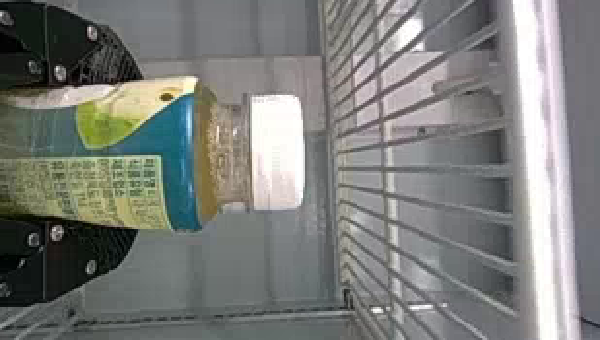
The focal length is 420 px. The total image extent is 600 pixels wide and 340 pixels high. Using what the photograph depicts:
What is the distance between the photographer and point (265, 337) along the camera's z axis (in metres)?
0.39

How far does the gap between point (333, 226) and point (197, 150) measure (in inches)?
14.86

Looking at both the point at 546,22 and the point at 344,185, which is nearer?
the point at 546,22

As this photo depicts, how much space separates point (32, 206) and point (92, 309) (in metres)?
0.39

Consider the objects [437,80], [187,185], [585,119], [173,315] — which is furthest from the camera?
[437,80]

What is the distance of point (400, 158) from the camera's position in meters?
0.49

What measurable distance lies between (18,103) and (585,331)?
1.456 feet

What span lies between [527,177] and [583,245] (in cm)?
31.8

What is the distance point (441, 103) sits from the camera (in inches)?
18.69

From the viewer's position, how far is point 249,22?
470 mm

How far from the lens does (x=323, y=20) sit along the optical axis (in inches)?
18.61

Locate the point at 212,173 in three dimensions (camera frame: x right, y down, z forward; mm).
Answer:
(-28, 1, 133)

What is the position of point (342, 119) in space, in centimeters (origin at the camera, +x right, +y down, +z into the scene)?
(4.3, -5.2, 43.2)

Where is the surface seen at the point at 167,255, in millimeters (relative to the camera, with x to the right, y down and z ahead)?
(-148, 96, 470)

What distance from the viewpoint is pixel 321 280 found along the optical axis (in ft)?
1.60

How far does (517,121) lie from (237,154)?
8.8 centimetres

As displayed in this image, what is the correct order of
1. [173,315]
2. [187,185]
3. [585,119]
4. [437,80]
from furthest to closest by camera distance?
[437,80]
[173,315]
[585,119]
[187,185]

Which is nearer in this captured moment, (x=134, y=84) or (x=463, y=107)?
(x=134, y=84)

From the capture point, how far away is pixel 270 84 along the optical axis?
1.509ft

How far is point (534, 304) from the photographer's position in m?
0.13

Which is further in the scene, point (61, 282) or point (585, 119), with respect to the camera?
point (585, 119)

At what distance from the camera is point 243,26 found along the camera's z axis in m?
0.47

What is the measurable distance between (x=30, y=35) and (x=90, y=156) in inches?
1.53
